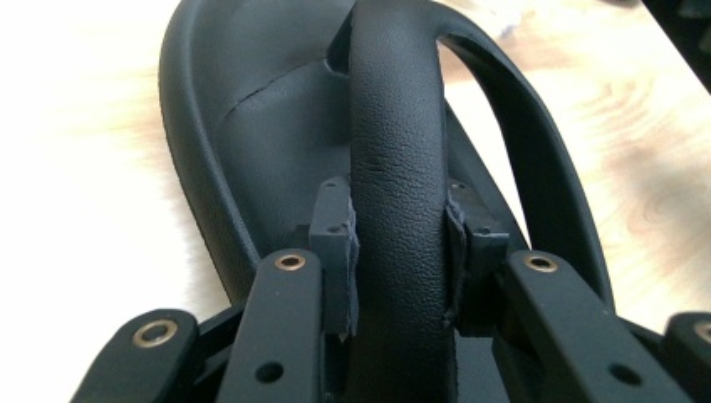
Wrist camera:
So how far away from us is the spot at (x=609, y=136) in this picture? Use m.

0.337 meters.

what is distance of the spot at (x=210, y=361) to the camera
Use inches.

2.5 inches.

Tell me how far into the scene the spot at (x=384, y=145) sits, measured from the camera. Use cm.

7.8 centimeters.

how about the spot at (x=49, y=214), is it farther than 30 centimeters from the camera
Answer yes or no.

No.

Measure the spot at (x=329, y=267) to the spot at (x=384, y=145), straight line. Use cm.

2.8 centimeters.

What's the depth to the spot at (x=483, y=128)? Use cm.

27.4 centimeters.

